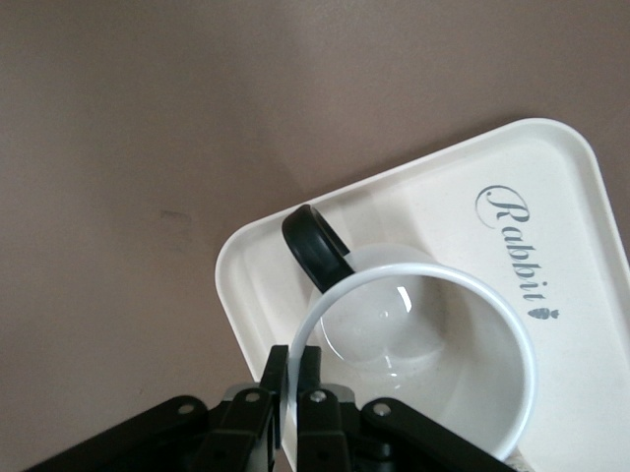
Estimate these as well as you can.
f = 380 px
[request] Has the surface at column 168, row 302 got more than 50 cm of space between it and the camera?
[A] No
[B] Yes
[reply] A
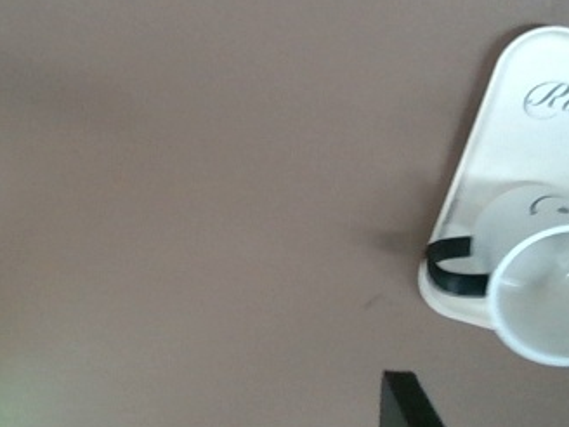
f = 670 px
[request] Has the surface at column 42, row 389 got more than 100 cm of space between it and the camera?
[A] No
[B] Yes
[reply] A
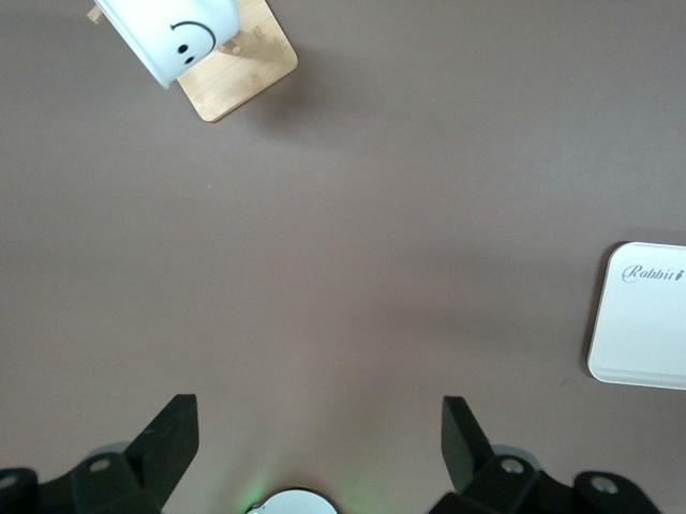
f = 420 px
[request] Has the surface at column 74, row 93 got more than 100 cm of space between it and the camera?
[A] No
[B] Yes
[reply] A
